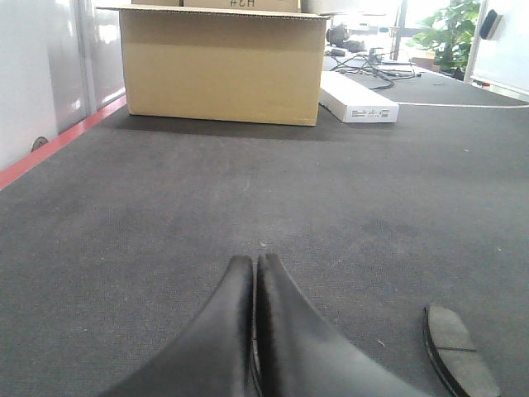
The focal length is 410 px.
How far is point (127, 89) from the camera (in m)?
0.958
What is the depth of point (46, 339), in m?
0.330
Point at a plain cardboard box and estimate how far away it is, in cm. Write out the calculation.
Location: (221, 66)
Endpoints: (123, 59), (320, 70)
Span in the image = √((320 - 123)² + (70 - 59)²) = 197 px
True span ≈ 44.7 cm
Depth = focal length · true span / span in the image = 410 · 44.7 / 197 = 93.0 cm
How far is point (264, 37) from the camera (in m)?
0.900
